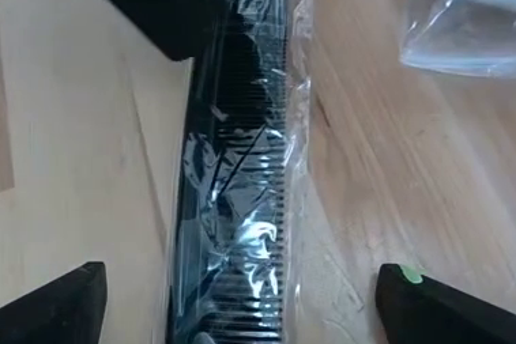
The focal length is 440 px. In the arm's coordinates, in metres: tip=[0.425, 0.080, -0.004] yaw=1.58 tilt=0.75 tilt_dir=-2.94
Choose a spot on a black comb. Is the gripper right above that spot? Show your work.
Black comb: at (223, 335)
Going straight down, the gripper lands at: (247, 287)
Offset right in the picture ≈ -0.006 m
Offset up in the picture ≈ -0.012 m
Picture right, in the arm's axes = (cos(yaw), sin(yaw)) = (cos(1.58), sin(1.58)) = (-0.009, 1.000)
Picture up, in the arm's axes = (-sin(yaw), cos(yaw)) = (-1.000, -0.009)
Move = offset right × picture right + offset up × picture up = -0.006 × (-0.009, 1.000) + (-0.012) × (-1.000, -0.009) = (0.012, -0.006) m
New position = tip + move = (0.425, 0.080) + (0.012, -0.006) = (0.437, 0.074) m
Length of the move = √(0.012² + (-0.006)²) = 0.013 m
Lined up (within 0.02 m)? 0.013 < 0.02, so yes
